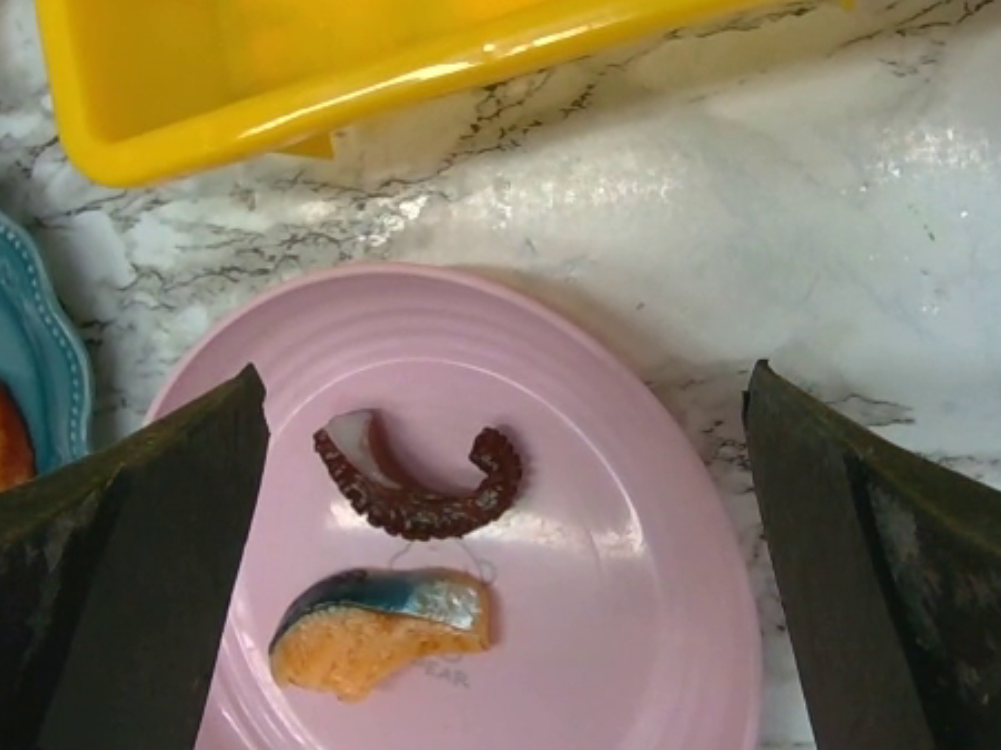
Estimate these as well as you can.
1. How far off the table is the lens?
237 millimeters
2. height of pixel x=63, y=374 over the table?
23 millimeters
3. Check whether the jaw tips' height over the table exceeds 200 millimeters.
no
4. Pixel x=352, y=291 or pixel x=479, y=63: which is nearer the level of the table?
pixel x=352, y=291
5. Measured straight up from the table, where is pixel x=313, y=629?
15 millimeters
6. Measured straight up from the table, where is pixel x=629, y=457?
0 millimeters
